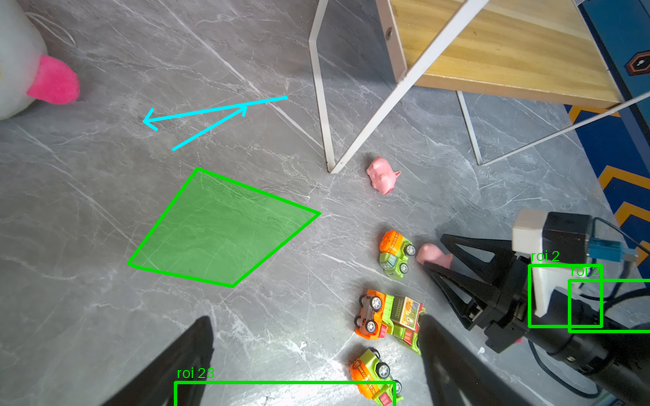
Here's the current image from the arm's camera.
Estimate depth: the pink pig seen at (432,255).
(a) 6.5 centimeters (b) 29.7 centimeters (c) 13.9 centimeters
b
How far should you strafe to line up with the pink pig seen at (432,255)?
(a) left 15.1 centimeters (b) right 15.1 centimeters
b
